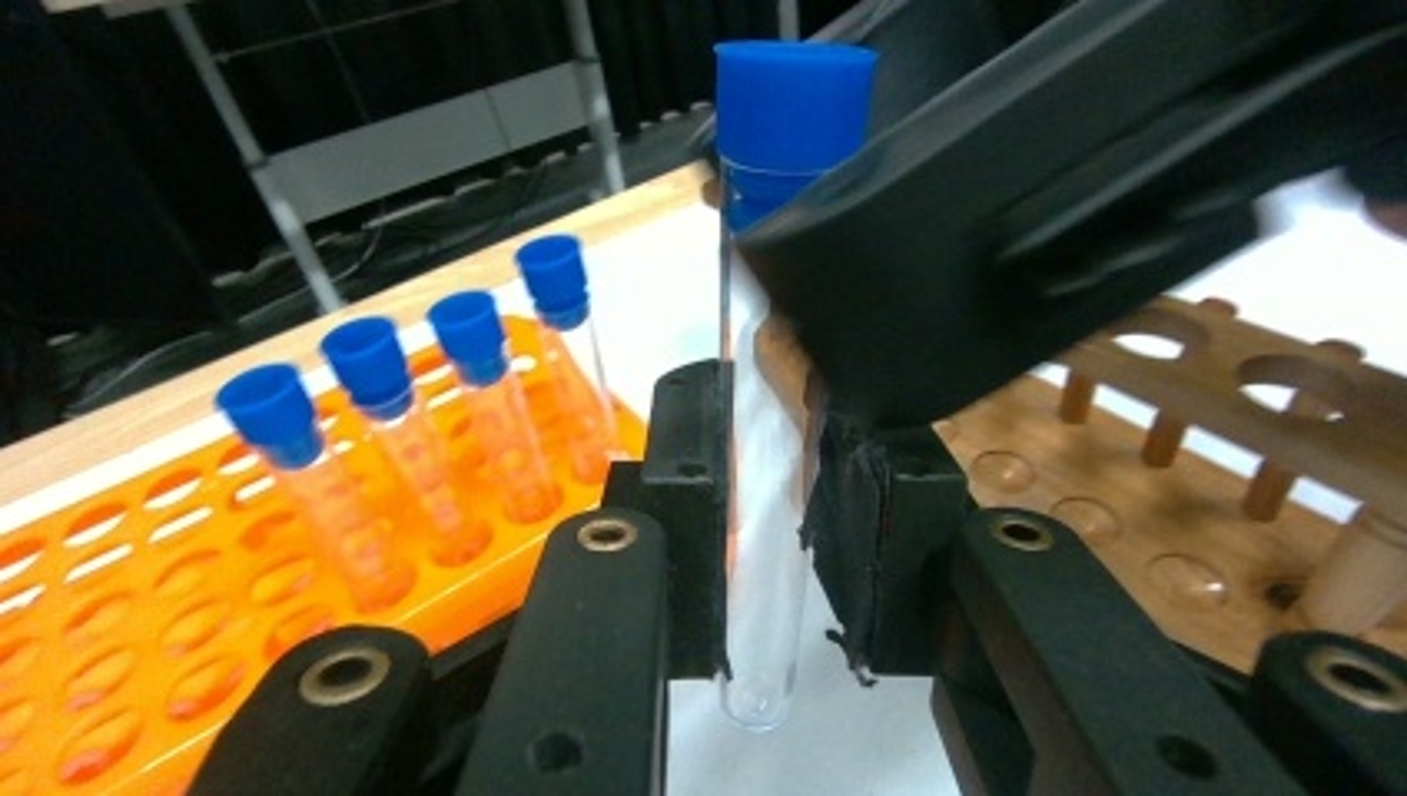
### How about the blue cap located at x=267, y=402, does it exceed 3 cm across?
no

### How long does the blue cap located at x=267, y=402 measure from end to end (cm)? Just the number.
2.2

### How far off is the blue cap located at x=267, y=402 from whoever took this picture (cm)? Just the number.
14.5

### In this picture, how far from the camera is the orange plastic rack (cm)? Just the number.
20.4

